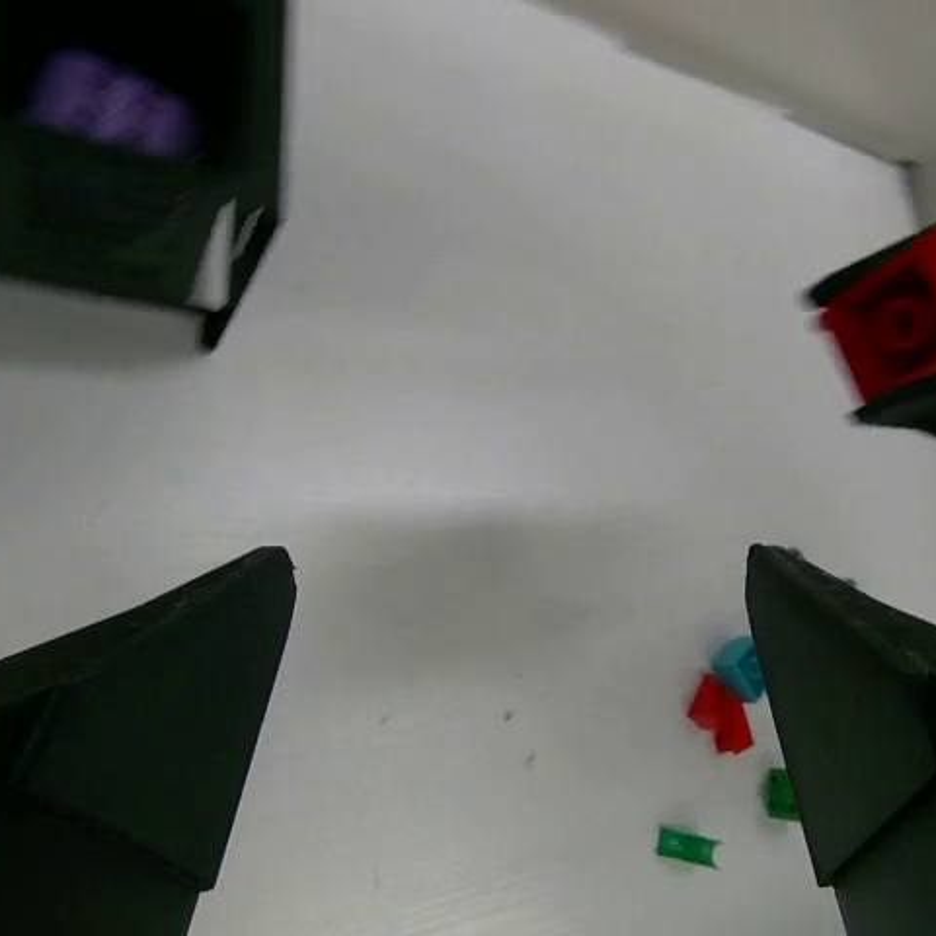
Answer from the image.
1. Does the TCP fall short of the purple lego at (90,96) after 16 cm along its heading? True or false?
True
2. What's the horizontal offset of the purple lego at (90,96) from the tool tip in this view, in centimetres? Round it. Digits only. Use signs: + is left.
+16
